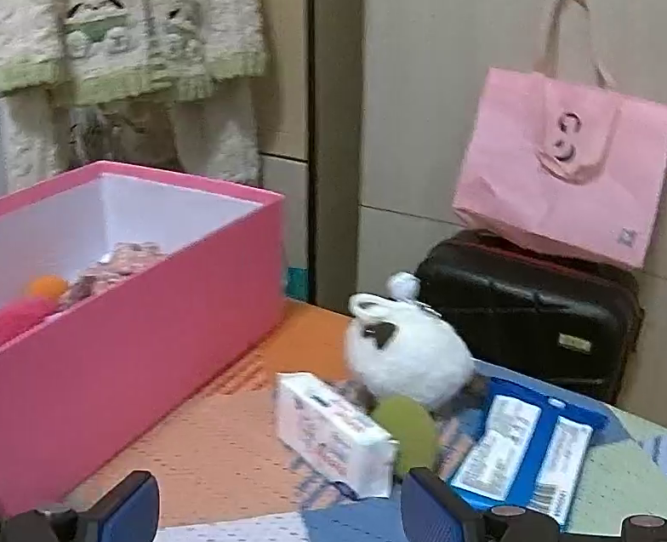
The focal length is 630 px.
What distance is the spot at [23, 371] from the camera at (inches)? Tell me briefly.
Close to 11.2 inches.
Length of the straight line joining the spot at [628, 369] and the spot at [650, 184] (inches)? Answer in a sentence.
I'd say 15.9 inches.
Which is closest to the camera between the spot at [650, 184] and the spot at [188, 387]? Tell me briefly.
Looks like the spot at [188, 387].
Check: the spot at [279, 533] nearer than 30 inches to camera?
yes
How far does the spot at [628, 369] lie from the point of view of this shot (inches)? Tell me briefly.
43.2 inches, roughly.
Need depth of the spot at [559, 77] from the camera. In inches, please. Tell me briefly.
Around 38.5 inches.
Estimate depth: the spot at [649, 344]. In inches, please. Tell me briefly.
41.7 inches or so.
